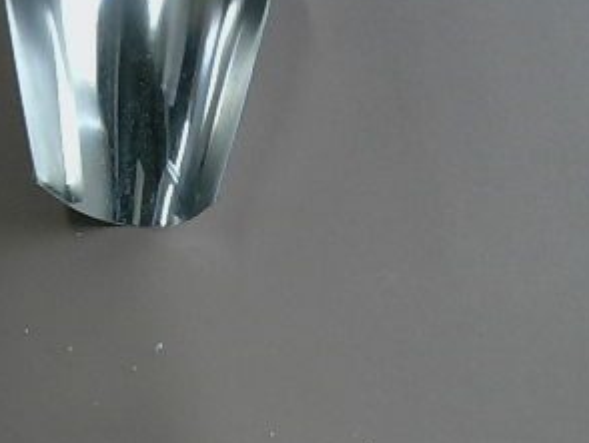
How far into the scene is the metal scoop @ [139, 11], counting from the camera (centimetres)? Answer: 33.0 centimetres
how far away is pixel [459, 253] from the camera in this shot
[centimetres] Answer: 34.8 centimetres
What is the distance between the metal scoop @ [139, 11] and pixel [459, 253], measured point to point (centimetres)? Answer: 14.5 centimetres
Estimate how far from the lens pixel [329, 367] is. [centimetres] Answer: 34.8 centimetres
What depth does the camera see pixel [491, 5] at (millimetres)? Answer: 351 millimetres
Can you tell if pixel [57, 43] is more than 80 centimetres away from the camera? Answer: Nope
